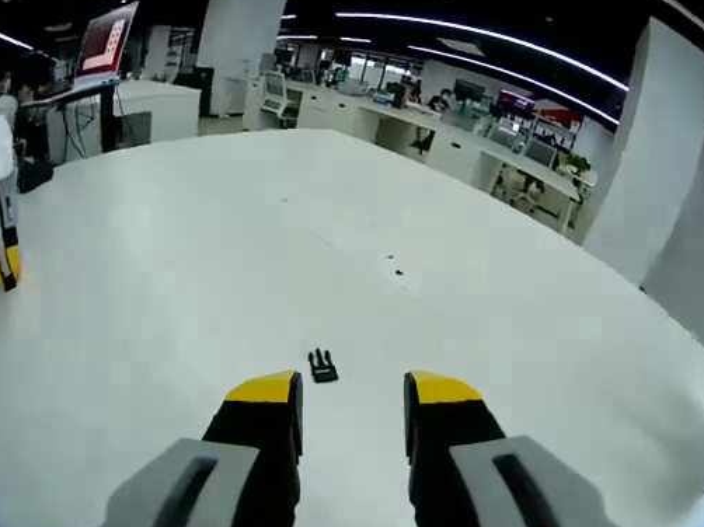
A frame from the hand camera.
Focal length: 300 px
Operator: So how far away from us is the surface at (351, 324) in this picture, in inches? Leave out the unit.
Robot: 11
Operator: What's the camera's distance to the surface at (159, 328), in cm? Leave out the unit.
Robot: 22
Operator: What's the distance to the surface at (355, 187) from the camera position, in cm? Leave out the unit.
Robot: 58
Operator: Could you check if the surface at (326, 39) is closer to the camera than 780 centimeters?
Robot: yep
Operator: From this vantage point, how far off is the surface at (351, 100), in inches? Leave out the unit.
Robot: 95
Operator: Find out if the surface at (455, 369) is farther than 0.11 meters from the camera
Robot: yep
